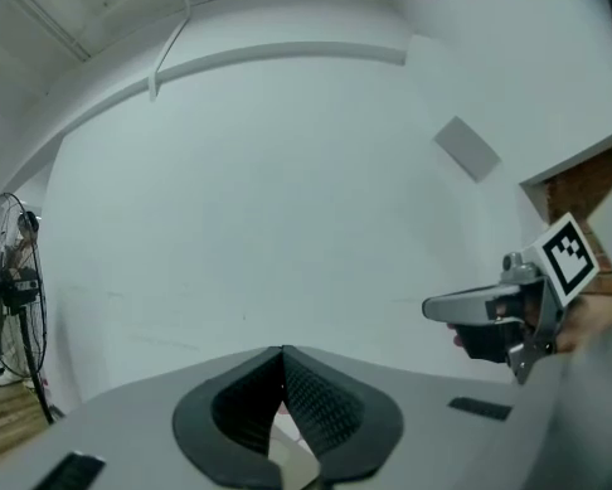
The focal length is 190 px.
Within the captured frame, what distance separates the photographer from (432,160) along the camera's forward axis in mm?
607

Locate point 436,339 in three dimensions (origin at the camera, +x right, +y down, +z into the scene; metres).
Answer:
(0.420, 0.287, 0.506)

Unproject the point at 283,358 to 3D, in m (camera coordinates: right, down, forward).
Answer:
(-0.011, 0.064, 0.096)

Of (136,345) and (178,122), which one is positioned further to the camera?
(178,122)

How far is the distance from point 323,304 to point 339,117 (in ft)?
2.072

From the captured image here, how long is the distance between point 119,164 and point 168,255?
0.549 metres

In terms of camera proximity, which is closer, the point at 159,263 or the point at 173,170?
the point at 159,263

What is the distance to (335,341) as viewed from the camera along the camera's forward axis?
0.501 m

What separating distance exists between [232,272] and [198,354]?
29.1cm

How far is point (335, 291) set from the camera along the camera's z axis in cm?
52.5

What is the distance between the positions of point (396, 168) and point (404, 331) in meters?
0.516

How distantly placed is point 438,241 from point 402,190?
0.198m

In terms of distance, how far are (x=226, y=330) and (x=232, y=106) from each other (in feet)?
2.655

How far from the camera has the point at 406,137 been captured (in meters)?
0.617

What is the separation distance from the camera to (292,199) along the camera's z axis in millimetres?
564

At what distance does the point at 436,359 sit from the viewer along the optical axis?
0.494m

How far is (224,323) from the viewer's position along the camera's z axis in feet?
1.642

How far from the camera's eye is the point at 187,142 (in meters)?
0.592

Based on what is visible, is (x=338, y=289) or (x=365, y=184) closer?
(x=338, y=289)

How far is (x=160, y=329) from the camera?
1.593ft

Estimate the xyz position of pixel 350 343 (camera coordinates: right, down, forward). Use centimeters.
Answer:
(13.3, 27.9, 50.2)
